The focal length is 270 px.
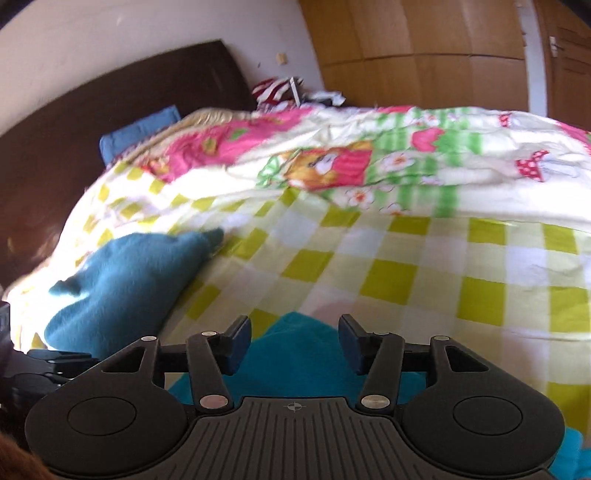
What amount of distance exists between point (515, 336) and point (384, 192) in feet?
0.983

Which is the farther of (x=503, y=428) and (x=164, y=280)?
(x=164, y=280)

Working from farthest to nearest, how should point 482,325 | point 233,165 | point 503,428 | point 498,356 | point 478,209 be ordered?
point 233,165
point 478,209
point 482,325
point 498,356
point 503,428

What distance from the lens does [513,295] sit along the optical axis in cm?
22.7

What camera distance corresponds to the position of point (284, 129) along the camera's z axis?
3.337ft

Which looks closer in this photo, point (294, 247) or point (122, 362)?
point (122, 362)

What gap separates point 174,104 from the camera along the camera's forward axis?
3.347 ft

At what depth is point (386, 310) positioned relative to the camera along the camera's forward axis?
0.275 meters

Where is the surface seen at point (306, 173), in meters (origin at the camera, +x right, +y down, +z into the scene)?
(0.021, -0.165, 0.547)

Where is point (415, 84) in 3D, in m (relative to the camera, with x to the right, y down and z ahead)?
(0.865, -1.236, 1.592)

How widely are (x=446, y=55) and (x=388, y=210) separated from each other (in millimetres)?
1795

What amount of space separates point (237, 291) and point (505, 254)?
13.50 inches

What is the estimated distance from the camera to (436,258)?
301mm

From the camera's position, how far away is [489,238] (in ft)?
0.946

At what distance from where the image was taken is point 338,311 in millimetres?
292

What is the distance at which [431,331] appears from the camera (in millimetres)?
240

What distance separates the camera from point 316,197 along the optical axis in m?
0.437

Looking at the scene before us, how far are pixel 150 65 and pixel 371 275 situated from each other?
4.280 ft

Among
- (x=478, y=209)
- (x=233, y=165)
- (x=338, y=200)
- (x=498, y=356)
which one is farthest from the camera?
(x=233, y=165)

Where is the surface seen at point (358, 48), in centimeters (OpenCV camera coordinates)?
(47.1, -157.4, 163.1)

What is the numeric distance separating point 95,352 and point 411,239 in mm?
427

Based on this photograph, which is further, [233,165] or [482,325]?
[233,165]

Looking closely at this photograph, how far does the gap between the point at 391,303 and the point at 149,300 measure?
294mm
